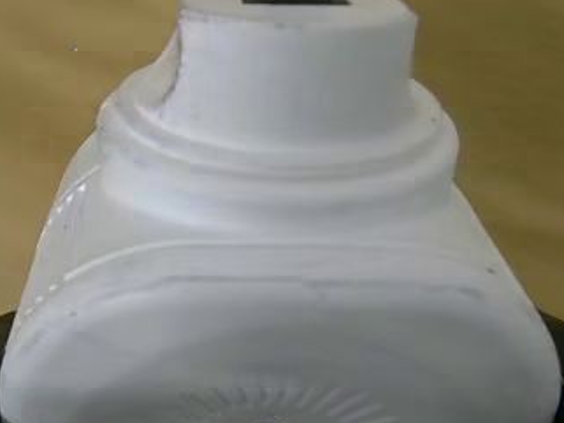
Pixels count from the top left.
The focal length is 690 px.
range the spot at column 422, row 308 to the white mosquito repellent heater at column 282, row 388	1.5 cm
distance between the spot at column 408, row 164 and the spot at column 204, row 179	1.9 cm
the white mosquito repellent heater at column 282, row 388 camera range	6.5 cm
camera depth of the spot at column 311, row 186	6.3 cm
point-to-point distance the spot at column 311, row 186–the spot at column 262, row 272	0.9 cm
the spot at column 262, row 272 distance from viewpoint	6.0 cm
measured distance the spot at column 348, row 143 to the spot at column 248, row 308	1.8 cm
